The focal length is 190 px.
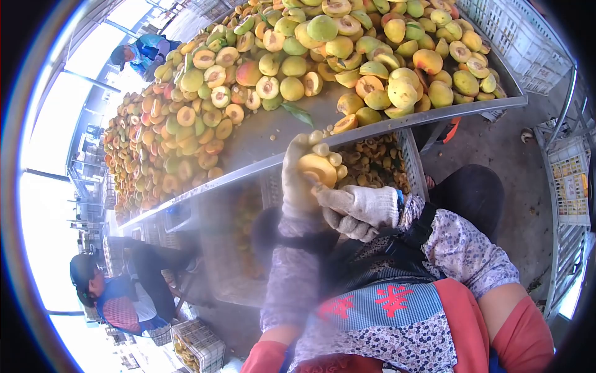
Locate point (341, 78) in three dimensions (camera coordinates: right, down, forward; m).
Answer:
(0.058, -0.237, 0.354)

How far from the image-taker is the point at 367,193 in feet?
0.890

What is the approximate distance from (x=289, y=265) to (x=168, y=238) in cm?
104.6

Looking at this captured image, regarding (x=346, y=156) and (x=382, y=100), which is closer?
(x=382, y=100)

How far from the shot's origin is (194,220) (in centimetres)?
81.2

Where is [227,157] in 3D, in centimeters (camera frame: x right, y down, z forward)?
(-23.9, -9.1, 48.2)

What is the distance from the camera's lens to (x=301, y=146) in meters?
0.288

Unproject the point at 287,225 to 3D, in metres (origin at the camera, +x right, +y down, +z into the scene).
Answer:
(-0.043, 0.057, 0.304)

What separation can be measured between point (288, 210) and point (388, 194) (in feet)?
0.517

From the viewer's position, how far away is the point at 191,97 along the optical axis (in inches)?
16.10

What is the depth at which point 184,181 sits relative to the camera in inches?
18.93

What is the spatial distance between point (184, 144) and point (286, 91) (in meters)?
0.325

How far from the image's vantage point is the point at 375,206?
262mm

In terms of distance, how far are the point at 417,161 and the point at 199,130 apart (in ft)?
1.948

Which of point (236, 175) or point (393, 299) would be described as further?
point (236, 175)

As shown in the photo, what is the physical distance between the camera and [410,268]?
29.6 centimetres

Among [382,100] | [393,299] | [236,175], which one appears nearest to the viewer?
[393,299]

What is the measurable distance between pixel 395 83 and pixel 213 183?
0.446 m

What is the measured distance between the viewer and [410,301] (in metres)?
0.181

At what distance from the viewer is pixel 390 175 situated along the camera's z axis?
62.6 centimetres

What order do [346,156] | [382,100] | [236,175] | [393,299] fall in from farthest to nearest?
[346,156] > [236,175] > [382,100] > [393,299]

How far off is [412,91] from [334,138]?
16.5cm
